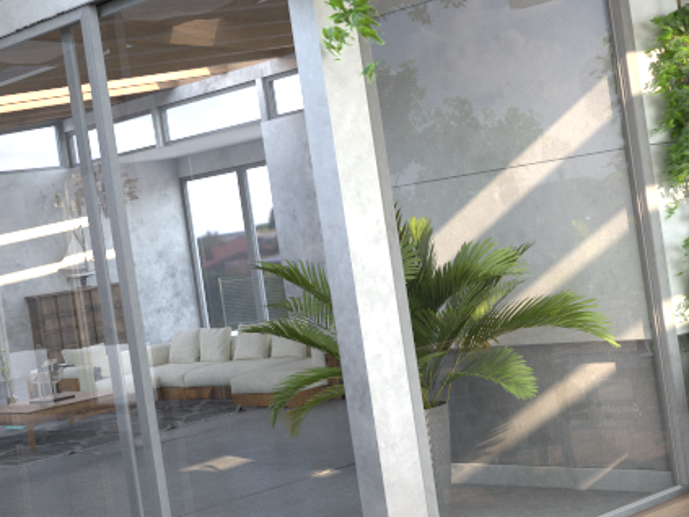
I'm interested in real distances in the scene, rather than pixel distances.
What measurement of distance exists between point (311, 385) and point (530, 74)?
1.73 meters

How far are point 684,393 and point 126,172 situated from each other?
289cm

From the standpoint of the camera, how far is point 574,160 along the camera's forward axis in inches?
261

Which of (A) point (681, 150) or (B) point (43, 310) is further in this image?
(B) point (43, 310)

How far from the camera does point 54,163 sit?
23.6 ft

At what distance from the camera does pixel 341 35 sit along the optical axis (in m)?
5.33

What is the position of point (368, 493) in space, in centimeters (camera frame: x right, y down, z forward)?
(10, 92, 571)

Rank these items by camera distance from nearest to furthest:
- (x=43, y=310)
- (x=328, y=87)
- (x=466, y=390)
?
1. (x=328, y=87)
2. (x=466, y=390)
3. (x=43, y=310)

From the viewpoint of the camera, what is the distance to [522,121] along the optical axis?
21.0ft

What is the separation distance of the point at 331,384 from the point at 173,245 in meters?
1.18

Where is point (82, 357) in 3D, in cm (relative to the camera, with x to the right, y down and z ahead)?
(-130, 49, 722)

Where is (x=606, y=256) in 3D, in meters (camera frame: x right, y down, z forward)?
(1.23, -0.01, 6.73)

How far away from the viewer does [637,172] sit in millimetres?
6922

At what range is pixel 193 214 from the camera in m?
6.52

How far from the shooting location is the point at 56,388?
24.5 feet

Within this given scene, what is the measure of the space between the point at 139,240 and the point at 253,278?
34.0 inches

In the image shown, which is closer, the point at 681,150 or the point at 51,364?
the point at 681,150

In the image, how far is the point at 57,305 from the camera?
289 inches

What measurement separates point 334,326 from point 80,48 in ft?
6.64

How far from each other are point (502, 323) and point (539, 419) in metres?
0.48

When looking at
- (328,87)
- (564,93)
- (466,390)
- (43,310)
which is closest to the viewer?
(328,87)

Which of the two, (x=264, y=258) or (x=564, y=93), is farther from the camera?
(x=564, y=93)

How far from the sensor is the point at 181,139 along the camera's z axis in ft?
21.4
